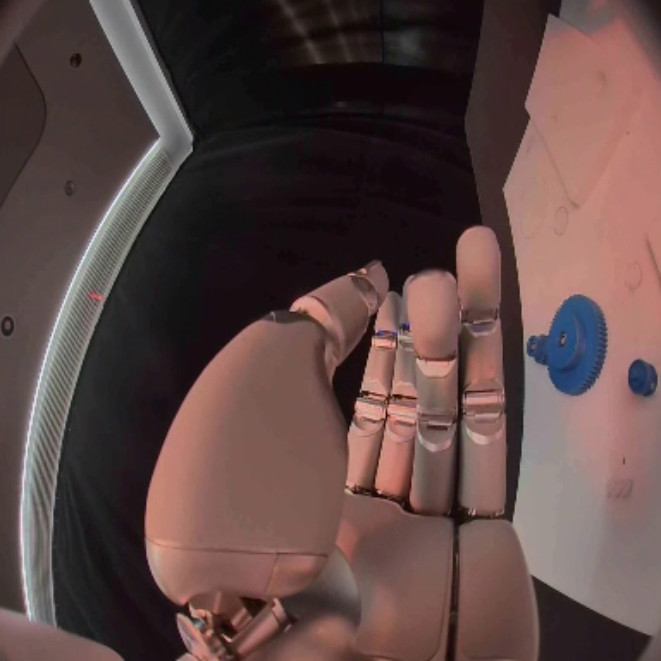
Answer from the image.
depth order pixel (400, 117) vs pixel (491, 183) - farther:
pixel (400, 117)
pixel (250, 315) camera distance (cm):
75
pixel (277, 255)/pixel (221, 169) closer to camera:
pixel (277, 255)
pixel (407, 205) depth (from camera) (cm):
81
estimated depth of pixel (260, 131) (cm):
119
real distance pixel (260, 131) to pixel (277, 255) (cm):
85
